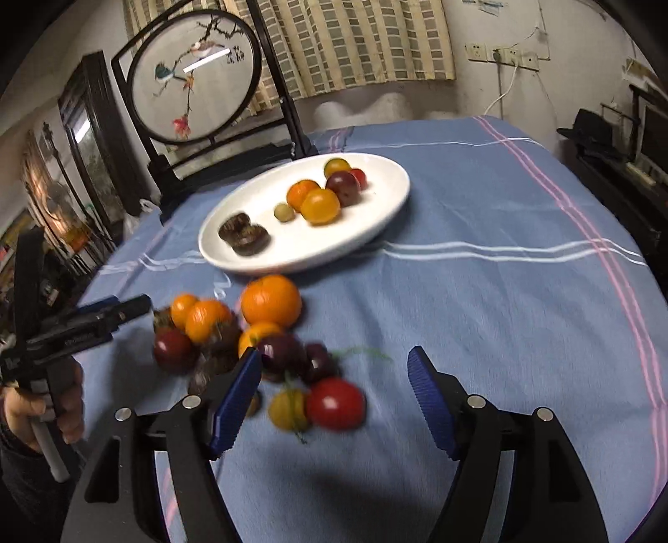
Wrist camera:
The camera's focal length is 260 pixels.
<question>what depth is point column 550, row 321 at</question>
<answer>Looking through the camera, point column 550, row 321 is about 13.5 cm away.</answer>
<question>Quick check: how far is point column 430, row 81 from the red tomato at column 336, row 403?</question>
<answer>The distance of point column 430, row 81 from the red tomato at column 336, row 403 is about 113.1 cm.</answer>
<question>From this vantage point, how far off is point column 233, row 211?</question>
<answer>The z-distance from the camera to point column 233, row 211 is 33.7 cm.</answer>
<question>How far from point column 550, row 321 is point column 396, row 382?</question>
<answer>The distance of point column 396, row 382 from point column 550, row 321 is about 12.2 cm.</answer>
<question>Hey, which is nearer the camera, point column 396, row 382 or the red tomato at column 336, row 403?</question>
<answer>In this photo, of point column 396, row 382 and the red tomato at column 336, row 403, the one closer to the camera is the red tomato at column 336, row 403.</answer>
<question>Which is closest to the camera between point column 374, row 115 and point column 326, row 214?</question>
<answer>The nearer to the camera, of point column 374, row 115 and point column 326, row 214, is point column 326, row 214.</answer>
<question>What is the distance between the camera and point column 467, row 109?</question>
<answer>From the viewpoint of this photo, point column 467, row 109 is 77.5 cm away.</answer>
<question>Straight-line distance, point column 326, row 214 to point column 374, row 115?</question>
<answer>The estimated distance from point column 374, row 115 to point column 326, row 214 is 92.5 cm.</answer>
